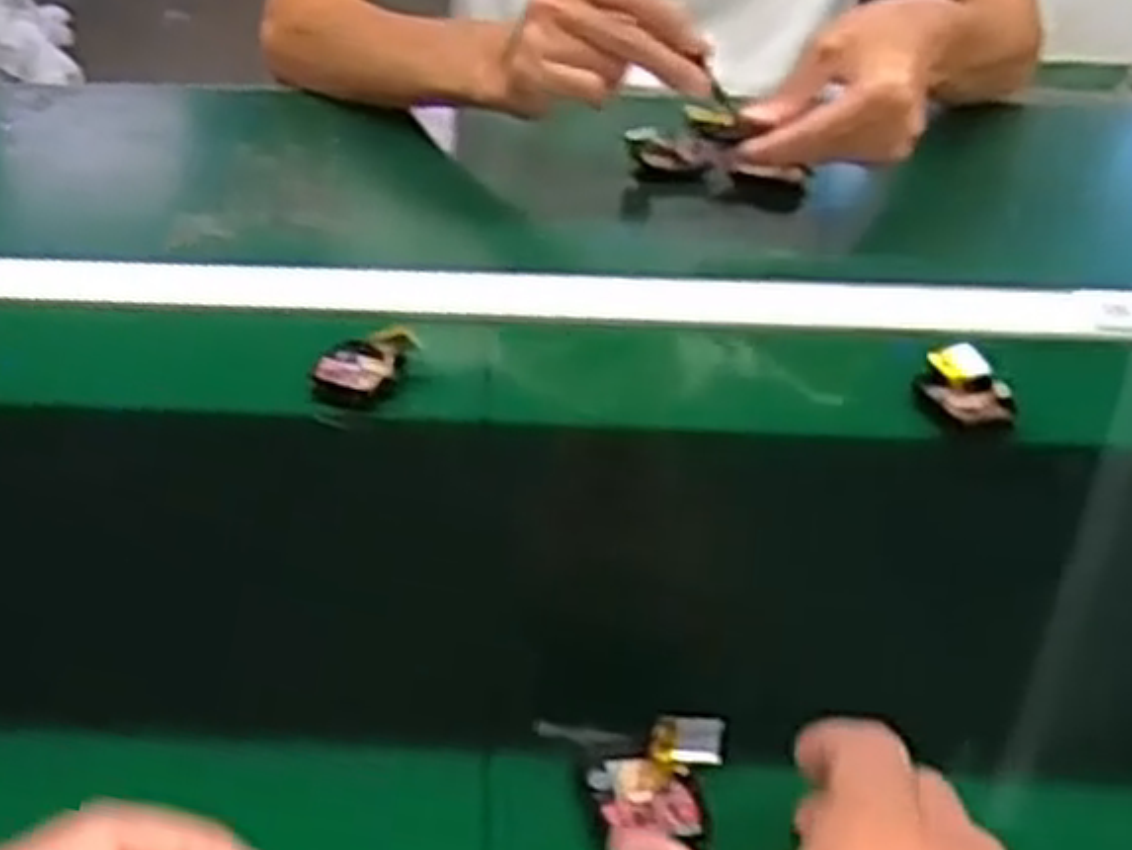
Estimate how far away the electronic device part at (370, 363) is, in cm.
67.5
